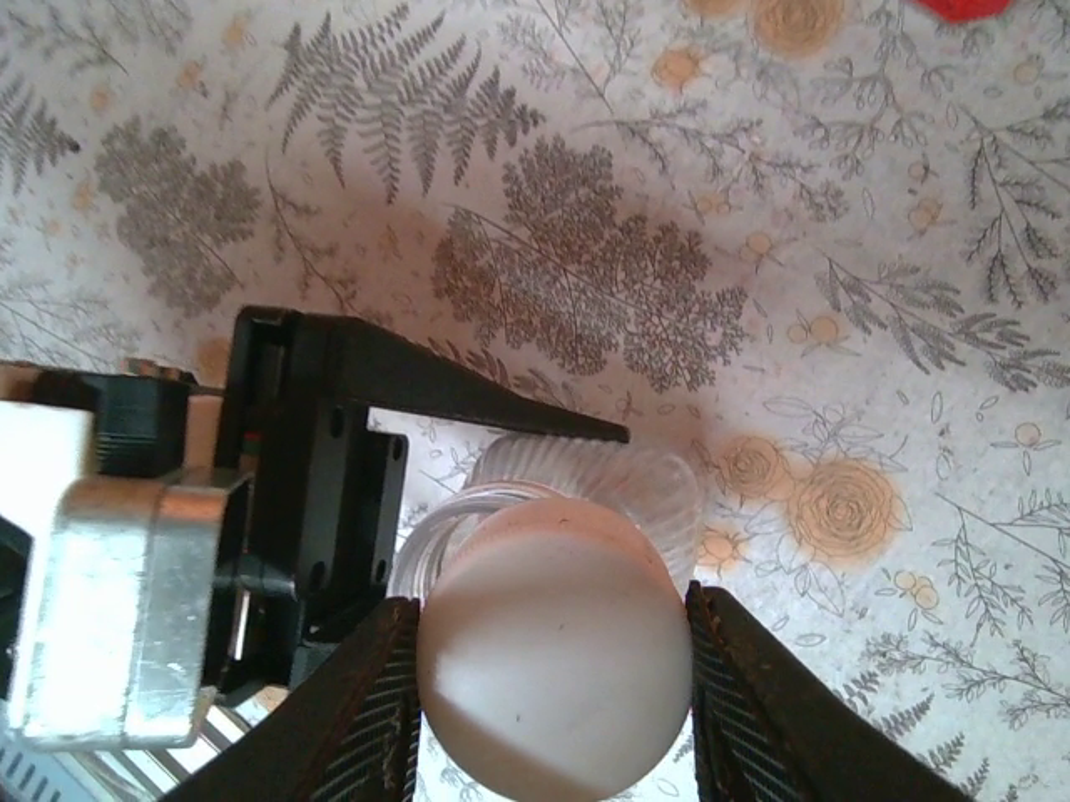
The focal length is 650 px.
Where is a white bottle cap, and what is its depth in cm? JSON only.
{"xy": [552, 677], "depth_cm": 8.4}
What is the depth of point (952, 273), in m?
0.270
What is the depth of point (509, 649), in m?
0.085
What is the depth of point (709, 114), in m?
0.296
